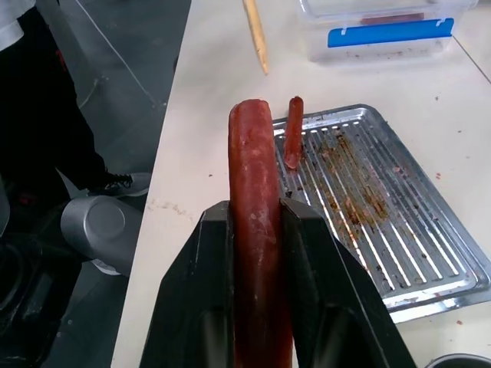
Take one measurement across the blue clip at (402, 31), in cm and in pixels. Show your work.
Physical size ≈ 15.2 cm
Opposite edges: (327, 39), (452, 27)
Size in the image = √((452 − 327)² + (39 − 27)²) = 126 px
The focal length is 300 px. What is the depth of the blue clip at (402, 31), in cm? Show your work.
Distance = focal length × physical size / size in the image = 300 × 15.2 / 126 = 36.2 cm
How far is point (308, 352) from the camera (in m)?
0.062
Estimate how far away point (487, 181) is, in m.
0.279
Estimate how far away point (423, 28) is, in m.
0.366
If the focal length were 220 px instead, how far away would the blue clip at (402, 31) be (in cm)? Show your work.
Distance = focal length × physical size / size in the image = 220 × 15.2 / 126 = 26.5 cm
